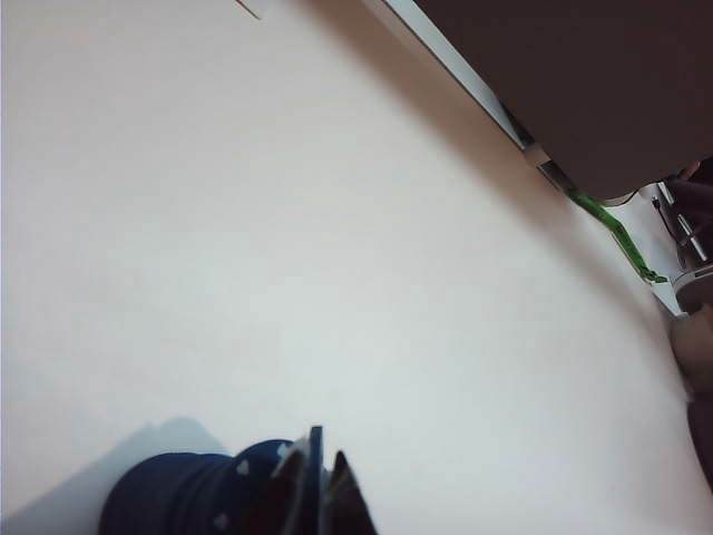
What depth does the camera see point (411,287) at in mm? Estimated at 288 millimeters.
When you look at this photo, can you tell me which of the two, point (195,225) or point (303,254), is positioned farther away from the camera that took it? Point (303,254) is more distant.
what depth is point (676,213) at
Report lengths in mm. Point (676,213) sits about 1063 millimeters away.
Estimate the distance between the camera and point (501,68). Report lengths in mm. I'd estimate 439 millimeters.
Which has the larger depth value, point (609,227) or point (316,392)? That's point (609,227).
